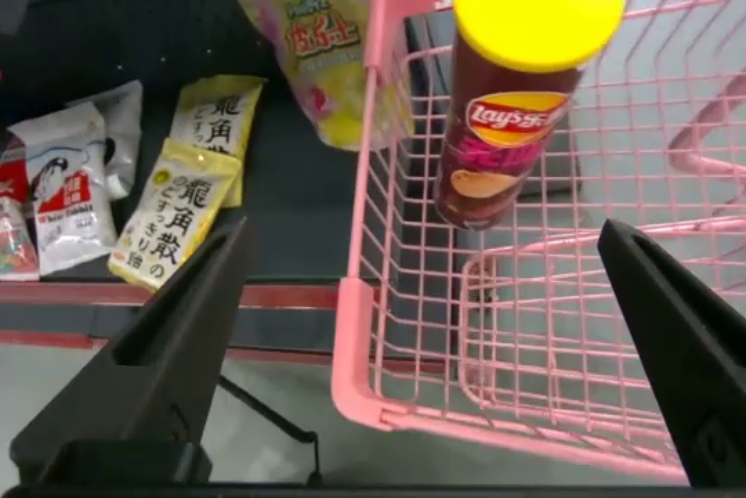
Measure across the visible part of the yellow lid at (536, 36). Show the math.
True size ~ 5.7 cm
Opposite edges: (463, 36), (609, 36)
Size in the image = 609 - 463 = 146 px
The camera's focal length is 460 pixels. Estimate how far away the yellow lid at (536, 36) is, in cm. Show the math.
Depth = focal length * true size / size in the image = 460 * 5.7 / 146 = 18.0 cm
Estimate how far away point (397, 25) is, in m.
0.341
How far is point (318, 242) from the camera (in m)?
0.528
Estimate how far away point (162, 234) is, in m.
0.561
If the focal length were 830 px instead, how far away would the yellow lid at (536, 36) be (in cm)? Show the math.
Depth = focal length * true size / size in the image = 830 * 5.7 / 146 = 32.4 cm
